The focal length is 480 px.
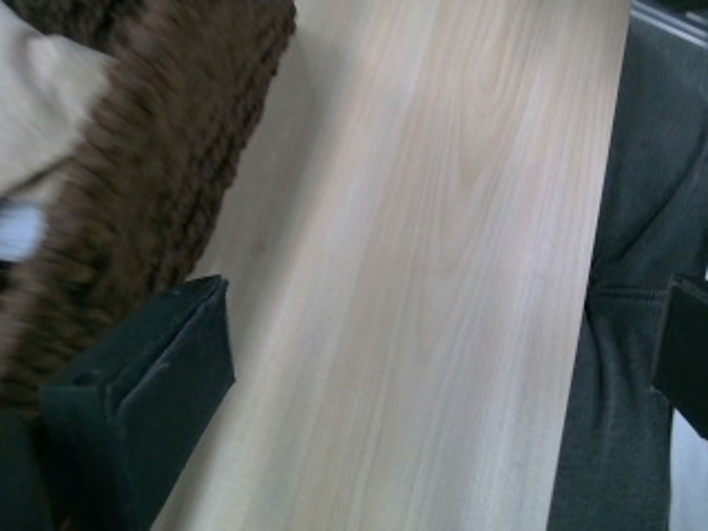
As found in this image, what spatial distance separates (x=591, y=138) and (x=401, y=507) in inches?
7.89

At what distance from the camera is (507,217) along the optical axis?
8.75 inches

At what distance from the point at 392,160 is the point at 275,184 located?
0.054m

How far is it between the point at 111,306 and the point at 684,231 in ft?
1.168

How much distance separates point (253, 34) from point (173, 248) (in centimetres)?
7.2

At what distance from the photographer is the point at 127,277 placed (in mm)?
101

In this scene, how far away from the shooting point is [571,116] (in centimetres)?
24.1

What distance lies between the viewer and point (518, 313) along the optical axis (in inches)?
8.41

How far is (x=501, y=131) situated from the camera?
231mm

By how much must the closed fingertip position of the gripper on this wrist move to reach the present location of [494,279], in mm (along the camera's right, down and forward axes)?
(45, -1, 102)

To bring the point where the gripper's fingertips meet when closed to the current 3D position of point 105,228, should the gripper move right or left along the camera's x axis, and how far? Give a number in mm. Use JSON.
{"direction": "left", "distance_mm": 63}

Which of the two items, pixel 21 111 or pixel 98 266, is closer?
pixel 98 266

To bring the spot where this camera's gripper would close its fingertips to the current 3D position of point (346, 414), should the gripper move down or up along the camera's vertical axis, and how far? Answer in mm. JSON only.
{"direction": "down", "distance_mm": 52}

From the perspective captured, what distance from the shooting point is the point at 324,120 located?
0.704ft

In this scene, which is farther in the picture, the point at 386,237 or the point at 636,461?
the point at 636,461

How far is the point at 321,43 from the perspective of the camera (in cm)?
22.2

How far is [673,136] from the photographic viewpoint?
1.057 feet

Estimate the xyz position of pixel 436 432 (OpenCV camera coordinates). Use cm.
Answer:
(3.5, 6.9, 19.6)

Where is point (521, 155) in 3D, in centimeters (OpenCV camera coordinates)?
(8.3, -5.4, 23.1)

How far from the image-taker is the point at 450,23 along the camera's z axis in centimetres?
23.8

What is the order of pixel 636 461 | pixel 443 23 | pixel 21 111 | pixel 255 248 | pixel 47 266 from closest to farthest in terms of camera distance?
pixel 47 266 → pixel 21 111 → pixel 255 248 → pixel 443 23 → pixel 636 461

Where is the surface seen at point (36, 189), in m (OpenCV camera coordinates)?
(-0.105, -0.025, 0.168)

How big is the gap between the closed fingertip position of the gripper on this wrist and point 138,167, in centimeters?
6.8

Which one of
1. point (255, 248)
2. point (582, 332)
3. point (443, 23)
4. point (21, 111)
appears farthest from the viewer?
point (582, 332)

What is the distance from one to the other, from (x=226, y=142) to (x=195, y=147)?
0.040 m

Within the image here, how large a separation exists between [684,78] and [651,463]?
278 mm

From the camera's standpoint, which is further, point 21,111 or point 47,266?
point 21,111
